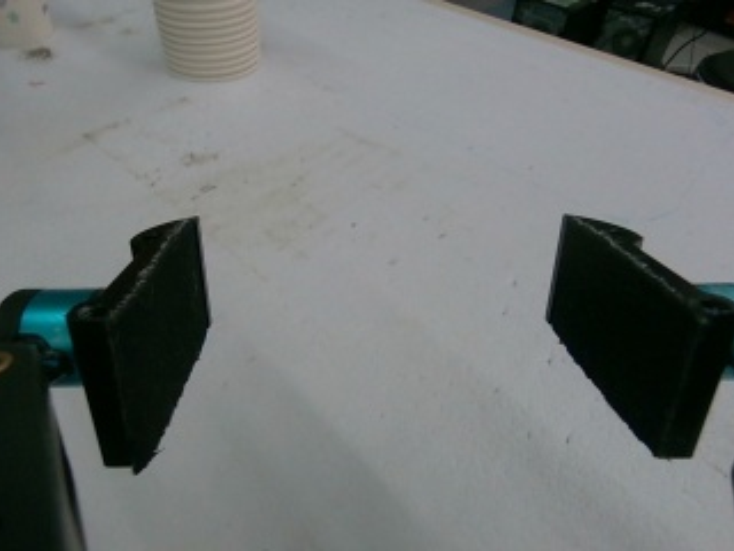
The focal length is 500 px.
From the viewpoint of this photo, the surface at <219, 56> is 13.7 in away.
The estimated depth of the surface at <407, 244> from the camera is 9.6 in.
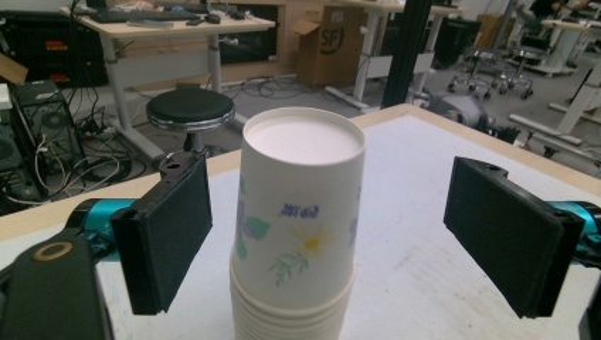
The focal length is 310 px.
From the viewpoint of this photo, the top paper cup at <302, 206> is 4.7 in away.
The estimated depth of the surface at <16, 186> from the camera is 45.5 in.
